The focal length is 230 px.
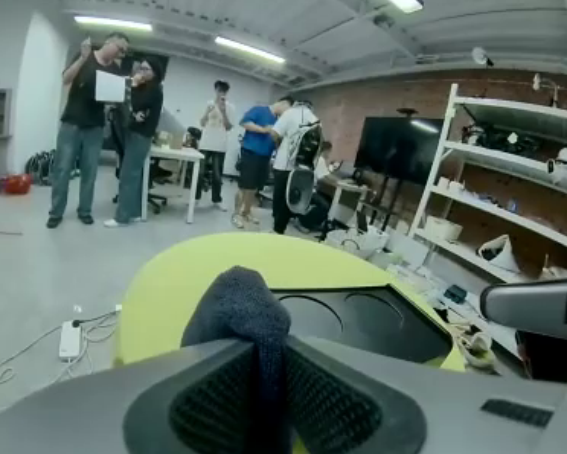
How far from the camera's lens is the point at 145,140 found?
6.047 feet

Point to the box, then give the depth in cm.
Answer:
(368, 317), 28.3 cm

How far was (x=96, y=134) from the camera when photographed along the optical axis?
1596 mm

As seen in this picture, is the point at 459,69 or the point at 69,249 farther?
the point at 459,69

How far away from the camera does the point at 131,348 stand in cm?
23.6

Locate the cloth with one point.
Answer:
(247, 311)

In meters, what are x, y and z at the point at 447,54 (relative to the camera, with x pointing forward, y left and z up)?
(2.312, -2.227, 2.278)

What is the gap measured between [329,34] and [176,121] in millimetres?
2879

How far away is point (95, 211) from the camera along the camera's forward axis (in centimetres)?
214.4

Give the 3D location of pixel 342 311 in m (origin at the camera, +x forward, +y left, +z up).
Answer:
(0.285, -0.076, -0.108)

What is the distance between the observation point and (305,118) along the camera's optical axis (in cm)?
227.4

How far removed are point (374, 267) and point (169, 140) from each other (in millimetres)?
2536

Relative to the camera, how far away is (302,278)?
0.52 meters

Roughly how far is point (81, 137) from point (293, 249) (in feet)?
7.06

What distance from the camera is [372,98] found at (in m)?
3.62

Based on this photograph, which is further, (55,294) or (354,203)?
(354,203)

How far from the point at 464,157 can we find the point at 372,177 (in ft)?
4.72

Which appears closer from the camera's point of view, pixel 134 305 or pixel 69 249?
pixel 134 305

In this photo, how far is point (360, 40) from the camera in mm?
3057
